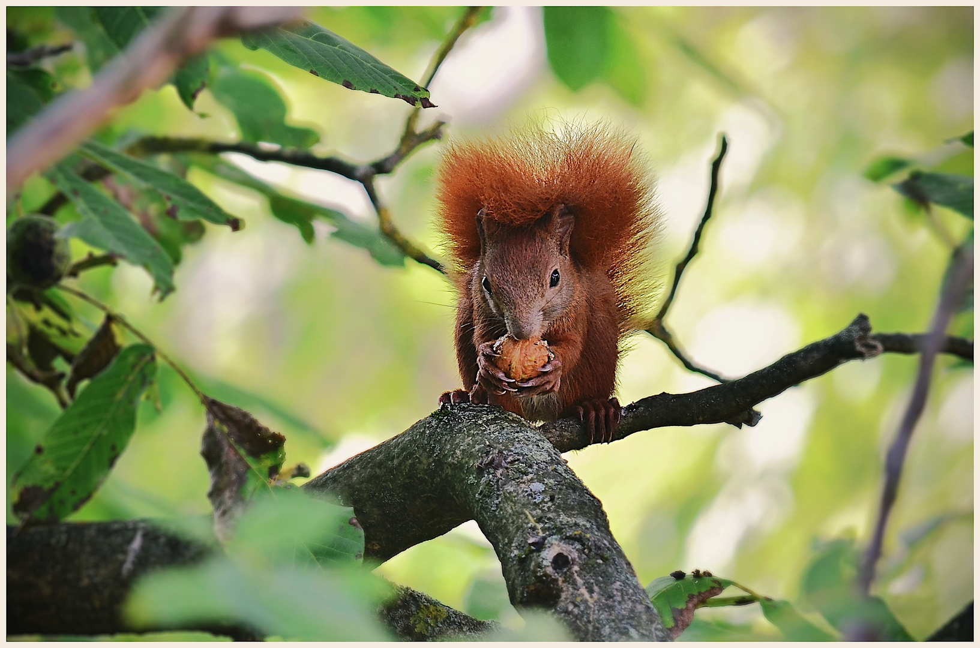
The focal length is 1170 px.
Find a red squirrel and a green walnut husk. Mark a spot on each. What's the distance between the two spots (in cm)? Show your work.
Red squirrel: pixel (549, 267), depth ≈ 82.4 cm
Green walnut husk: pixel (35, 253), depth ≈ 67.2 cm
Gap in the image plane ≈ 30.2 cm
Depth gap = 82.4 - 67.2 = 15.2 cm
Total distance = √(gap in the image plane² + depth gap²) = √(30.2² + 15.2²) = 33.8 cm
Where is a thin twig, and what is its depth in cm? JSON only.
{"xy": [916, 406], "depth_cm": 60.1}
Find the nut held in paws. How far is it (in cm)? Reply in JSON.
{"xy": [521, 357], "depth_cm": 75.1}
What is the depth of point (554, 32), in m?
0.72
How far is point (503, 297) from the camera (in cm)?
80.4
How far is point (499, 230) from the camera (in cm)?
85.2
